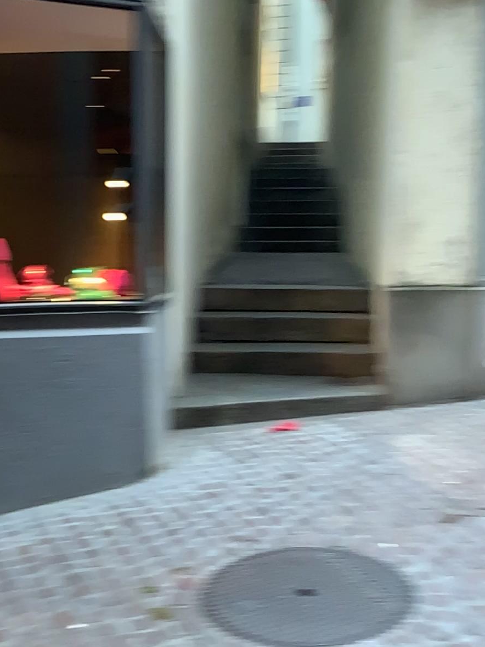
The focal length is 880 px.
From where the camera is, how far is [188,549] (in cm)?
334

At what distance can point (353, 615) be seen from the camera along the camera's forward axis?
9.17ft

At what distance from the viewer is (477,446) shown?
14.4 ft

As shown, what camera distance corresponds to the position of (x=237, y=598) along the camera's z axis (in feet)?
9.61

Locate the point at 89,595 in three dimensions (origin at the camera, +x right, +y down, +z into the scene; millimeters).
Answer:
(-524, 932, 3002)

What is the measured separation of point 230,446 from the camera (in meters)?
4.61

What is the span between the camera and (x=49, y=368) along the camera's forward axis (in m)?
4.03

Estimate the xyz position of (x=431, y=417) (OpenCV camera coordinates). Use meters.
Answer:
(1.06, 0.53, 4.96)

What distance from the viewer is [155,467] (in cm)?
437

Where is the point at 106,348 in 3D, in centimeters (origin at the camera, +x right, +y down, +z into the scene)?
(-65, 12, 415)

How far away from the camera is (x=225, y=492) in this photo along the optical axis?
3.94m

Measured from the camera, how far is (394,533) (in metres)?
3.40
